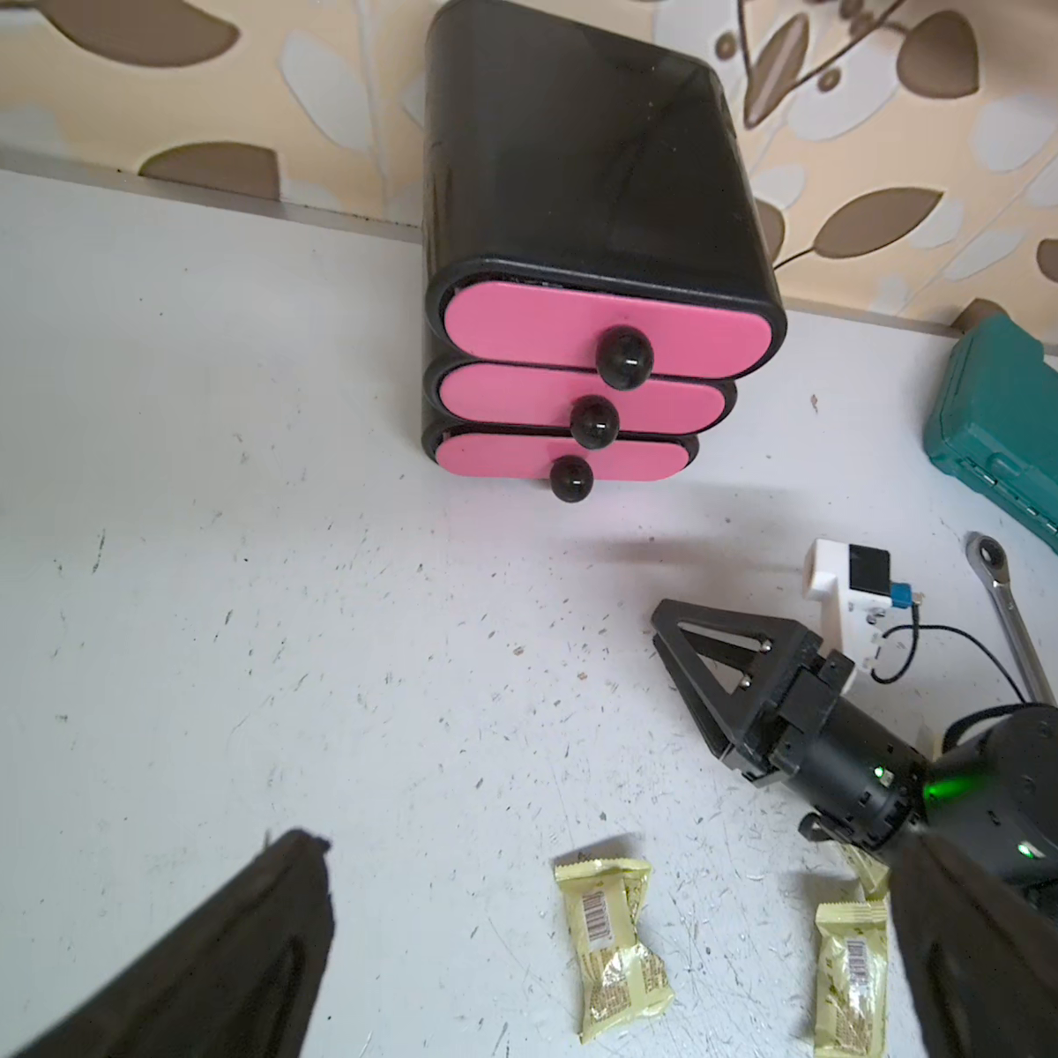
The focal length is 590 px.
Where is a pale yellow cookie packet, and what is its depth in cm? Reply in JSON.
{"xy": [851, 1023], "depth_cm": 34.2}
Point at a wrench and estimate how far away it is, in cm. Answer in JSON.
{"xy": [986, 553], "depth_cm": 54.6}
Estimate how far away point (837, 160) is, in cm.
50.4
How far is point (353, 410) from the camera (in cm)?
41.6
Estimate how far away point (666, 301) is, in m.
0.30
